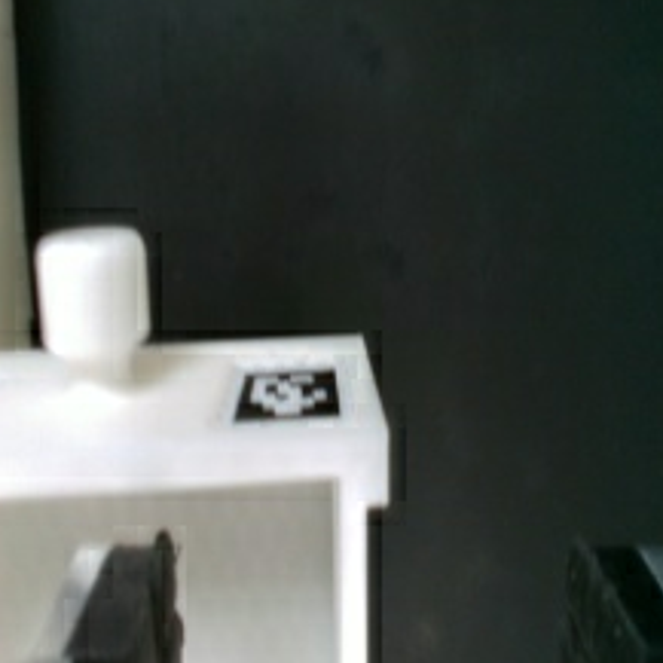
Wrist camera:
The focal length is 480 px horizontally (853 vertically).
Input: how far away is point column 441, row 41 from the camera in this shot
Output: approximately 152 millimeters
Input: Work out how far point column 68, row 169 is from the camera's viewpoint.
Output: approximately 154 millimeters
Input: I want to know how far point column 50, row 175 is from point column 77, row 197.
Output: approximately 9 millimeters
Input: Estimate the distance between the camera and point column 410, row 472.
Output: approximately 173 millimeters
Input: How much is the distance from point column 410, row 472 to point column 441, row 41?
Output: approximately 83 millimeters
